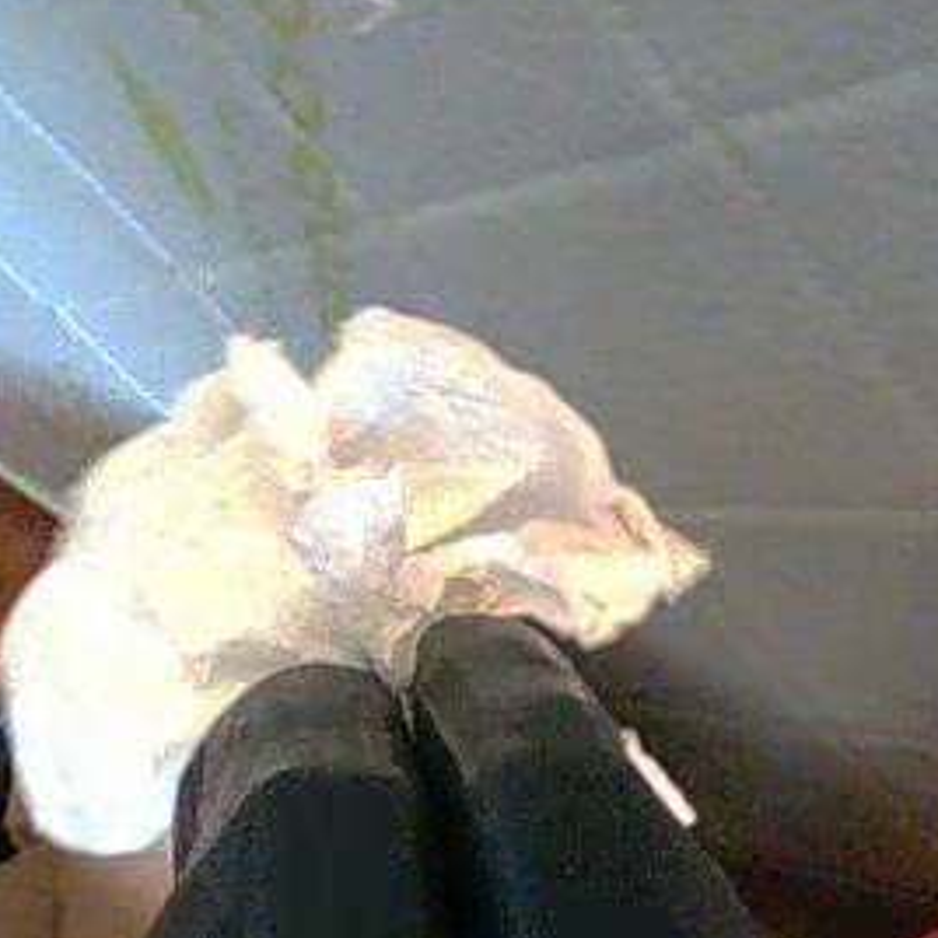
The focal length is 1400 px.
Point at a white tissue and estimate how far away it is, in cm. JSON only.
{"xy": [299, 519], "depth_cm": 10.9}
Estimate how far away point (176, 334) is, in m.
0.407
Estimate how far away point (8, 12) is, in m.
0.297
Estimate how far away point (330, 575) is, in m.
0.107
